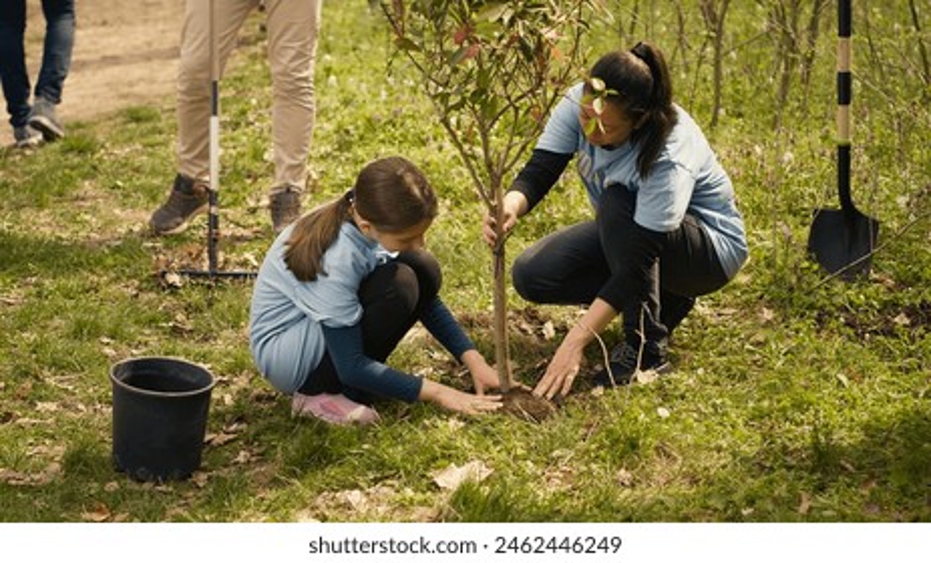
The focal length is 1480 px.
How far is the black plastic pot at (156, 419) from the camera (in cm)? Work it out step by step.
Endpoints: (162, 356), (162, 481)
Actual size ≈ 35.9 cm
Size in pixels = 481 − 356 = 125 px
Depth = focal length × actual size ÷ size in pixels = 1480 × 35.9 ÷ 125 = 425.1 cm
